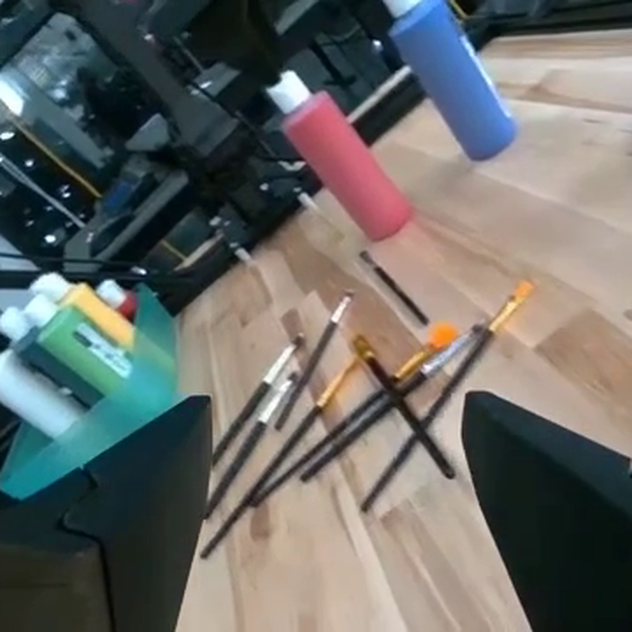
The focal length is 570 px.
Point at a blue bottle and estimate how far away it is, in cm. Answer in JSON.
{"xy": [436, 51], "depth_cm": 45.2}
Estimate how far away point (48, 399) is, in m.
0.597
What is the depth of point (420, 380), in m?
0.359
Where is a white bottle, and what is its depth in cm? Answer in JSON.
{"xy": [7, 380], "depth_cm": 58.3}
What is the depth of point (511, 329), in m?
0.340
